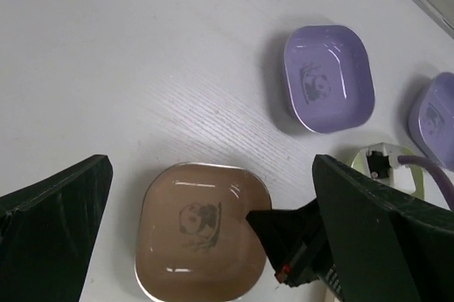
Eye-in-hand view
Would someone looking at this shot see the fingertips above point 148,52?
no
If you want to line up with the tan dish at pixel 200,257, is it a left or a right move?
left
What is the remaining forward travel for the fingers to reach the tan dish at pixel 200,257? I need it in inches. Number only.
1.7
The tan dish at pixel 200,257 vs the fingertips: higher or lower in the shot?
lower
